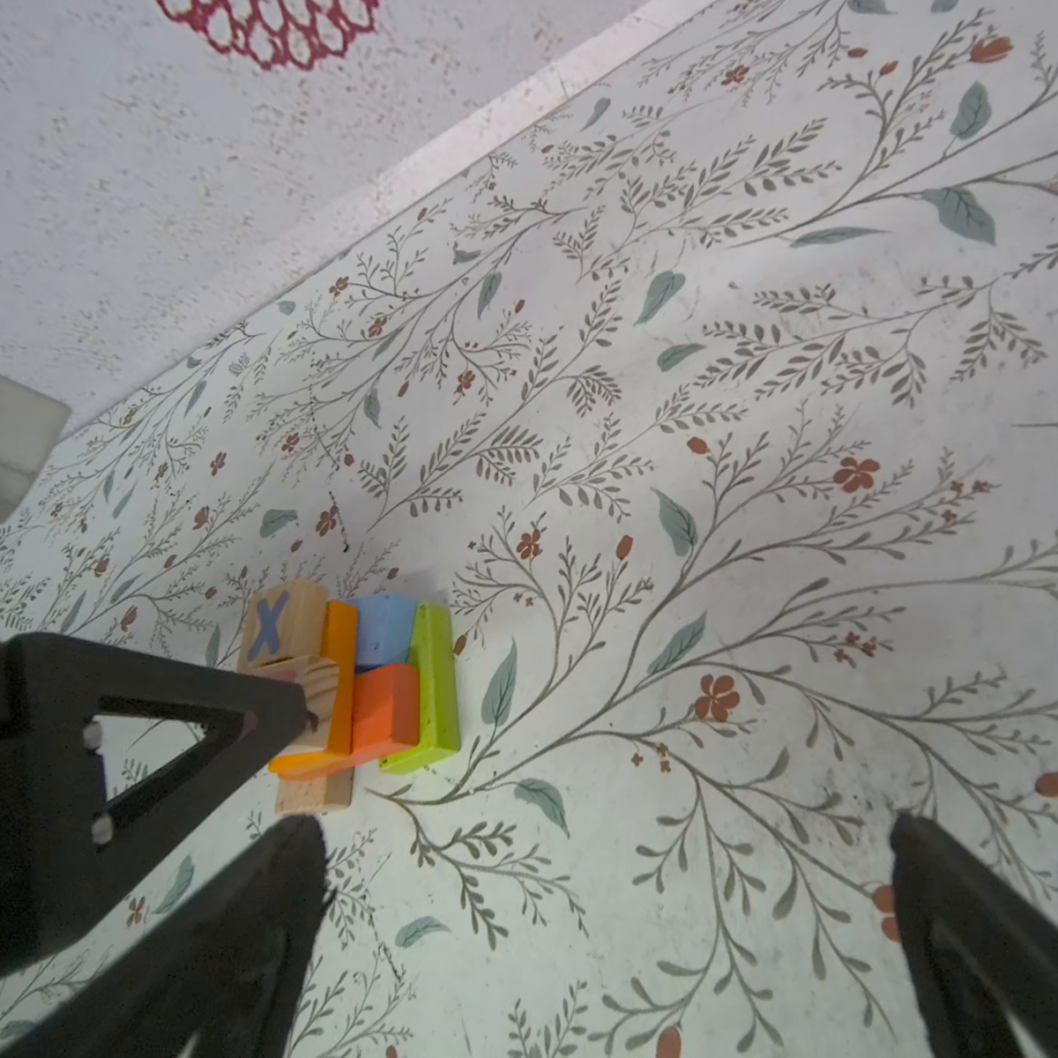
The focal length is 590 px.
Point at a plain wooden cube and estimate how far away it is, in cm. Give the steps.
Pixel: (289, 611)
Edge pixels: (277, 661), (289, 581)
Size in pixels = sqrt((289 - 277)^2 + (661 - 581)^2) = 81 px
True size: about 2.9 cm
Depth = focal length * true size / size in pixels = 590 * 2.9 / 81 = 21.1 cm
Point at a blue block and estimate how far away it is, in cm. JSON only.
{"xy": [383, 611], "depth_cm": 24.8}
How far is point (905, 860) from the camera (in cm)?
9.1
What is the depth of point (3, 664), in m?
0.139
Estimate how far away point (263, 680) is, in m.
0.193
